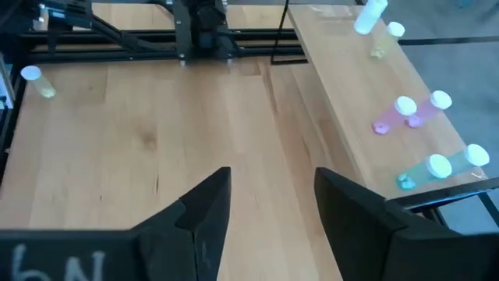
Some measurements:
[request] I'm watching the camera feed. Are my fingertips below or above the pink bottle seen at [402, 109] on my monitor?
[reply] below
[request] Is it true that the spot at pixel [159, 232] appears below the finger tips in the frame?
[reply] yes
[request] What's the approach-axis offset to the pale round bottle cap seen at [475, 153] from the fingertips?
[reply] around 18.4 cm
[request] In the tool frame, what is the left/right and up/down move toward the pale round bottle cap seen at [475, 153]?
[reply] 26.7 cm right, then 7.0 cm down
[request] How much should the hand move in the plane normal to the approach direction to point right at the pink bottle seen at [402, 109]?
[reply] 18.7 cm right, then 2.3 cm down
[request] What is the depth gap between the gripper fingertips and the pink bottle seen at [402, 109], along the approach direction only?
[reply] around 21.9 cm
